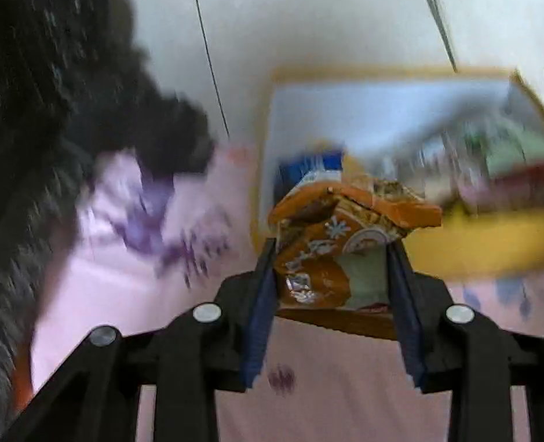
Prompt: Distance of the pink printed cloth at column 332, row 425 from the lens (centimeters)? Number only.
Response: 28.0

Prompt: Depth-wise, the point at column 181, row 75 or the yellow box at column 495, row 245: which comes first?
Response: yellow box at column 495, row 245

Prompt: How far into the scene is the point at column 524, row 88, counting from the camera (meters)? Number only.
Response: 0.332

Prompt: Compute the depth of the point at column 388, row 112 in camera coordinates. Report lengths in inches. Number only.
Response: 16.6

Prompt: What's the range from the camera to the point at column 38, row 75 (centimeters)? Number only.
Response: 35.6

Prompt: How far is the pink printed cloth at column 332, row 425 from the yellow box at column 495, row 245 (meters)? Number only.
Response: 0.215

